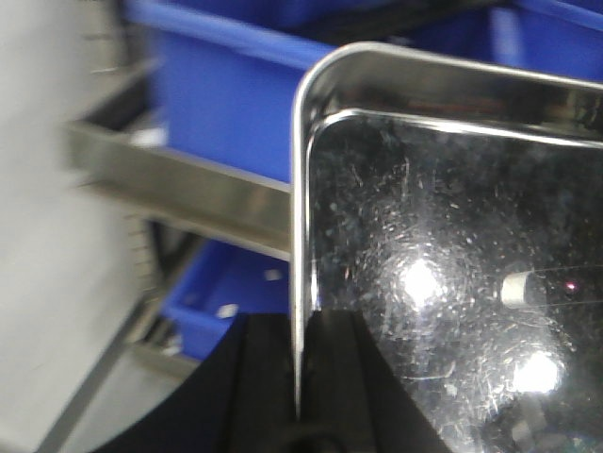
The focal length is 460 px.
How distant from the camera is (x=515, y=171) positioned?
0.19 meters

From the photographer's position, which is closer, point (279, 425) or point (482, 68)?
point (279, 425)

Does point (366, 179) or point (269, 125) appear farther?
point (269, 125)

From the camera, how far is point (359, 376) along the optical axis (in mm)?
85

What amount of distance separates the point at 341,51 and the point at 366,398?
111 millimetres

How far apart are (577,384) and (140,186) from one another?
506 millimetres

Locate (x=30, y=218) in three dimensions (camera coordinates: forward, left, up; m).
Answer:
(0.768, 0.420, -0.021)

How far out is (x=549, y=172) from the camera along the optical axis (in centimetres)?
19.2

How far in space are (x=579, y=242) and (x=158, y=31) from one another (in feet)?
1.25

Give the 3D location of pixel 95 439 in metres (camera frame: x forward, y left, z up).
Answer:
(1.134, 0.464, -0.561)

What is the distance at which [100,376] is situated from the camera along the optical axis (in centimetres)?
117.4

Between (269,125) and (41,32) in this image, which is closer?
(269,125)

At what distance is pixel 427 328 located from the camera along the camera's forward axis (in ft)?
0.54

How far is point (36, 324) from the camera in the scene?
34.15 inches

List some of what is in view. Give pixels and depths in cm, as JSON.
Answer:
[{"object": "shiny silver tray", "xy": [452, 275], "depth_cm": 17.0}, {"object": "rail", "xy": [179, 184], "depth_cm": 55.6}]

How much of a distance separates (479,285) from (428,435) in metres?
0.11

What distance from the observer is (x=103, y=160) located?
1.869ft

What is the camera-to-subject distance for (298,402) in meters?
0.09
